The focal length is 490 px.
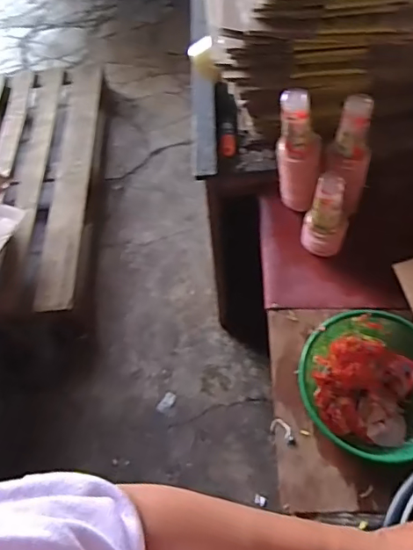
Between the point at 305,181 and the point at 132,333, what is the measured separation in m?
0.924

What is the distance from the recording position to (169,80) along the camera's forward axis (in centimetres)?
225.1

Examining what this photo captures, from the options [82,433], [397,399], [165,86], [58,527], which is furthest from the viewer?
[165,86]

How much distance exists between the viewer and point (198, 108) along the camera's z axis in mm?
1018

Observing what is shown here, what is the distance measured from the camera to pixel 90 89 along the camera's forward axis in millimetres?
1960

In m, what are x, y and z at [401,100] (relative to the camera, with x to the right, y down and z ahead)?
(0.352, -0.316, 0.856)

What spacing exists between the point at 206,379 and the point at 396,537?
3.586 feet

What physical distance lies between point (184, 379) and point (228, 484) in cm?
30.4

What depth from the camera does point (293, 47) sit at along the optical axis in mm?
790

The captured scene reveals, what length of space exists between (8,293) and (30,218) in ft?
0.887

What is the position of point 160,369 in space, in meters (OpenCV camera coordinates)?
(-0.140, 0.279, 1.543)

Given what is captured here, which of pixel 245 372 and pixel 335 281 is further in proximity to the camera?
pixel 245 372

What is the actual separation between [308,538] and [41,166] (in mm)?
1649

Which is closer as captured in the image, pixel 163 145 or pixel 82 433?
pixel 82 433

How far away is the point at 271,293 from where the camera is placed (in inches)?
34.84

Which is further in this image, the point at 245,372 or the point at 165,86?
the point at 165,86

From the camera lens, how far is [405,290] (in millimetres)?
770

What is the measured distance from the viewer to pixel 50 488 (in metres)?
0.343

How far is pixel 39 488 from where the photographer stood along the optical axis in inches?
13.33

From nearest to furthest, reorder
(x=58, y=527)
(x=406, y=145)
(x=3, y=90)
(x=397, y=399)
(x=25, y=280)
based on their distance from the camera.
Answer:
(x=58, y=527) < (x=397, y=399) < (x=406, y=145) < (x=25, y=280) < (x=3, y=90)

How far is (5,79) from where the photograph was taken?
80.88 inches

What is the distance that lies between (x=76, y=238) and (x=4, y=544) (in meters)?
1.453

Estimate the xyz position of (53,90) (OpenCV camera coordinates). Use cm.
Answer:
(-64.1, -77.4, 198.0)
